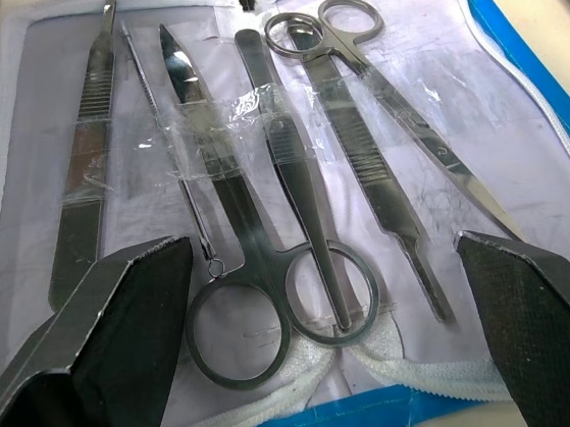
- the instruments at [290, 196] / point [547, 351] distance: 67mm.
- the instruments at [290, 196] camera range: 111mm.
- farther of point [513, 93] and point [529, 316]: Point [513, 93].
- depth of point [549, 277]: 68mm.
